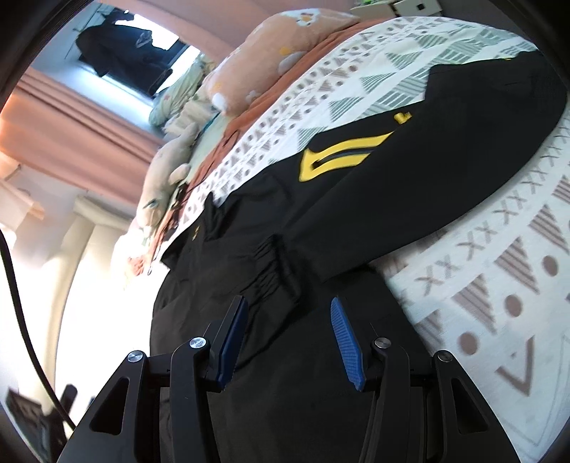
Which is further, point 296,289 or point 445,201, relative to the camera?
point 296,289

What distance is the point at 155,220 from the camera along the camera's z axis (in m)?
0.923

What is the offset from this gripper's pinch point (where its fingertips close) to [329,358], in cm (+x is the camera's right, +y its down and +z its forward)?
(3.2, 5.4, 2.7)

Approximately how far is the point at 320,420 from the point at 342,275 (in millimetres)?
126

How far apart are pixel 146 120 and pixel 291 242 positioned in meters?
1.628

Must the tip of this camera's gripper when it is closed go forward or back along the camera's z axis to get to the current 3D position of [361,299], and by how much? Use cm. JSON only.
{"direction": "forward", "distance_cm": 3.3}

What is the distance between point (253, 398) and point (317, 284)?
138mm

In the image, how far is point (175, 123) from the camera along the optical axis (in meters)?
1.118

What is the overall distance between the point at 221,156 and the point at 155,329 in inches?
20.51

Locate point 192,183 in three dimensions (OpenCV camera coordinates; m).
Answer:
(-0.346, -0.224, 0.721)

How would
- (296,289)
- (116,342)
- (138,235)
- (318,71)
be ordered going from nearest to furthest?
(296,289) → (318,71) → (116,342) → (138,235)

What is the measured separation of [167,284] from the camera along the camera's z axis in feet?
1.606

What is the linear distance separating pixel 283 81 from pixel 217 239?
0.522 m

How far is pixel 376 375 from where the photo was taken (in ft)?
0.203

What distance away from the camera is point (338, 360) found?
150 millimetres

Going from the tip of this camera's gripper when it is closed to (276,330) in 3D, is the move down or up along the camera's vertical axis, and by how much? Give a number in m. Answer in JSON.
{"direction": "down", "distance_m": 0.046}

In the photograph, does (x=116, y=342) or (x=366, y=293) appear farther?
(x=116, y=342)

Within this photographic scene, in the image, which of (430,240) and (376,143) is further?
(376,143)

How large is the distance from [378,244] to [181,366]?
15.5cm

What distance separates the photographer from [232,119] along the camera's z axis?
25.12 inches

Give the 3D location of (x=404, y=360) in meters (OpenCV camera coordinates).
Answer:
(0.041, 0.041, 0.063)

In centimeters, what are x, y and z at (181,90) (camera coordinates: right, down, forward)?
(-70.5, -101.9, 104.8)

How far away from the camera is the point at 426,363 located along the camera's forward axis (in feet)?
0.210

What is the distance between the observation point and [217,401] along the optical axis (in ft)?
0.717

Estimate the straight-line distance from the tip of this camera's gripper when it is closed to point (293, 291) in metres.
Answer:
0.077

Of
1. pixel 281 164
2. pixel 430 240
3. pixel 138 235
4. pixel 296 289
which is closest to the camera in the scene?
pixel 430 240

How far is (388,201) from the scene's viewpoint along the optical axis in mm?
164
